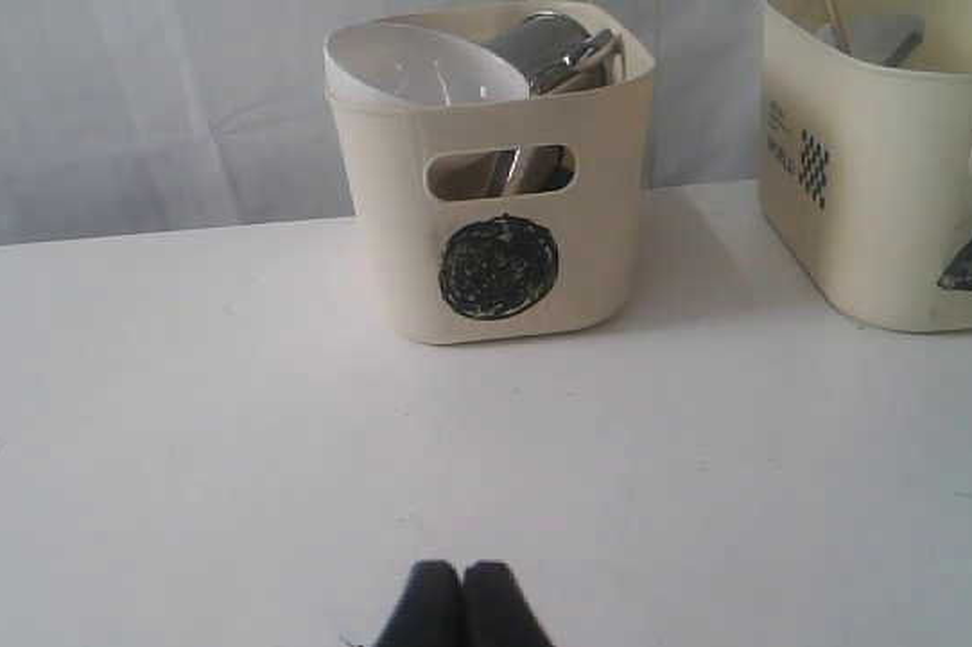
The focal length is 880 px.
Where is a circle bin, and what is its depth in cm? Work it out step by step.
Location: (526, 264)
Edge pixels: (351, 187), (642, 156)
Size in the image = √((642 - 351)² + (187 - 156)²) = 293 px
Actual size ≈ 15.7 cm
Depth = focal length × actual size / size in the image = 880 × 15.7 / 293 = 47.2 cm
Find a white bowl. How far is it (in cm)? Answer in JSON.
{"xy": [382, 63], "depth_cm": 49.9}
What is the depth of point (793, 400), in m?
0.452
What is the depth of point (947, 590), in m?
0.338
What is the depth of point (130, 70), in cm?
72.4
